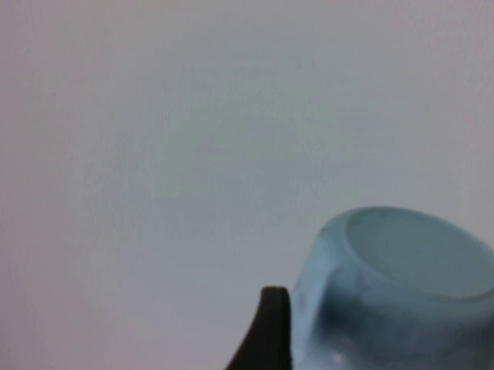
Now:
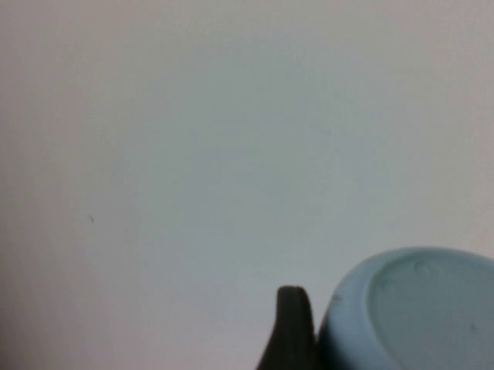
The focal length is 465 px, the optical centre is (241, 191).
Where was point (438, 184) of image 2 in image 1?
[340, 175]
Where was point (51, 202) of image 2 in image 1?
out of view
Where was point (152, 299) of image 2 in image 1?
[62, 312]
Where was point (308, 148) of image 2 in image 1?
[215, 145]
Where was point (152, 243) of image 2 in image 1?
[58, 253]
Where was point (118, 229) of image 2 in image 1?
[19, 240]
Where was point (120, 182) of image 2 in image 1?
[18, 189]
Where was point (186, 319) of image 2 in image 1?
[101, 330]
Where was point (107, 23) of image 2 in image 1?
out of view
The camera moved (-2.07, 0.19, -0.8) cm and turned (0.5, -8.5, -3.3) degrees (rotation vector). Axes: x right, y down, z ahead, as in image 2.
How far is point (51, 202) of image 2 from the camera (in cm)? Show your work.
In image 1: out of view, so can't triangulate
Estimated depth ~ 56.2 cm
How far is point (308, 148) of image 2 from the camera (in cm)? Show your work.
In image 1: (215, 145)
Lens distortion: small
Corrected for the turn = (215, 145) rotated by (-0.5, 8.5, 3.3) degrees = (287, 150)
Disparity in x = 287 - 308 = -21 px
Pixels from centre = 287 - 241 = 46 px
Depth = (focal length * move right - pixels from centre * move ahead) / disparity = (465 * (-2.07) - 46 * (-0.8)) / (-21) = (-962.55 - (-36.8)) / (-21) = -925.75 / (-21) = 44.1 cm
